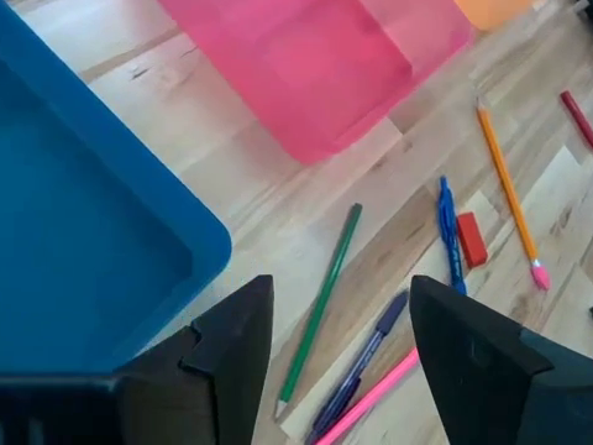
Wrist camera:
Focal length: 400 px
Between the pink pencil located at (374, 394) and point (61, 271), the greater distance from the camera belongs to the pink pencil located at (374, 394).
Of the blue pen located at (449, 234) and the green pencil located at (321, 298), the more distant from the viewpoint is the blue pen.
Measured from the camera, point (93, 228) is 26.6 centimetres away.
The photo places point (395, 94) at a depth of 36.9 centimetres.
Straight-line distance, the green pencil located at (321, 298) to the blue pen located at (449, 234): 13.8 centimetres.
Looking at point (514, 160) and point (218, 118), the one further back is point (514, 160).
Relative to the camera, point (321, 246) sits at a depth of 31.7 centimetres.
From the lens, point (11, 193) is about 25.5 centimetres away.
